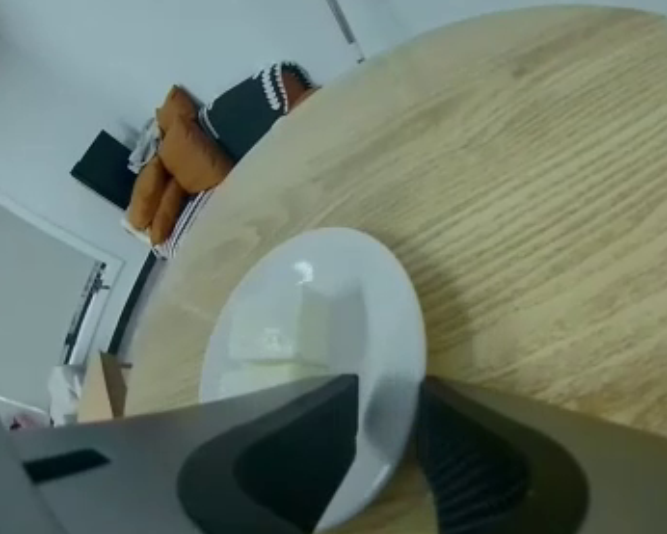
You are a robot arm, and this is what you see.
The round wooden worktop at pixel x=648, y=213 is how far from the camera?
The depth is 0.069 m.

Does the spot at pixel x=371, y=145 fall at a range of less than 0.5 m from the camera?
yes

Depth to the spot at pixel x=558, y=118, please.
Depth: 0.109 m.

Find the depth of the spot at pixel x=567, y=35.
That's 0.121 m.

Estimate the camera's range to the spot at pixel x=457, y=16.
About 0.417 m from the camera.

